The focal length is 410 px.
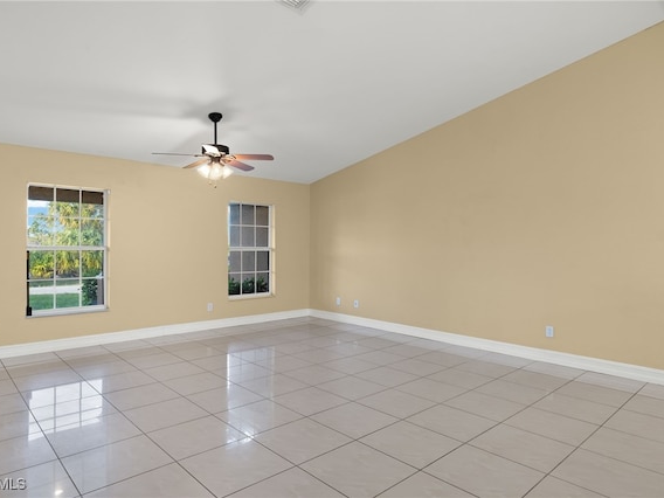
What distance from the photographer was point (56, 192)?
4991 mm

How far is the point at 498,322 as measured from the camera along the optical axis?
16.5 ft

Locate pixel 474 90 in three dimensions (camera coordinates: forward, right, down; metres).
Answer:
(4.73, 1.62, -1.81)

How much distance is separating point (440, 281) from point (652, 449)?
3112 mm

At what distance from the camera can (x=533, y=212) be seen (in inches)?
187

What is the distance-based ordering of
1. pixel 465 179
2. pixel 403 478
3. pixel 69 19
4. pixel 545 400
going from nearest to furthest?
1. pixel 403 478
2. pixel 69 19
3. pixel 545 400
4. pixel 465 179

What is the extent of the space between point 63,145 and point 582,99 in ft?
19.0

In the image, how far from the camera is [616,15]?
3725 millimetres

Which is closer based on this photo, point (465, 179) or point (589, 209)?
point (589, 209)

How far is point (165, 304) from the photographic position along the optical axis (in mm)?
5759

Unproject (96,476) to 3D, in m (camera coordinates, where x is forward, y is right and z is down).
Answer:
(2.23, -1.30, 1.26)

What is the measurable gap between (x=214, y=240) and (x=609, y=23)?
211 inches

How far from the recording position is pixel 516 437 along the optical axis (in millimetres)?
2795

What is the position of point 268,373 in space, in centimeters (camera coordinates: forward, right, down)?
(412, -65, 126)

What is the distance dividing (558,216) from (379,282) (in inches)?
104

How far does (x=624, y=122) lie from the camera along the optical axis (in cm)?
414

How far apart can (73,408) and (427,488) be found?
8.91 ft

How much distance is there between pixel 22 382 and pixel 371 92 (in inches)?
177

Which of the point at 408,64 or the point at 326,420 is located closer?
the point at 326,420

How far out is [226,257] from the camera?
6.41m

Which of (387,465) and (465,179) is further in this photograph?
(465,179)

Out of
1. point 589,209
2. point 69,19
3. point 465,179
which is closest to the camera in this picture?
point 69,19

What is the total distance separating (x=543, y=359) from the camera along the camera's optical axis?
465cm
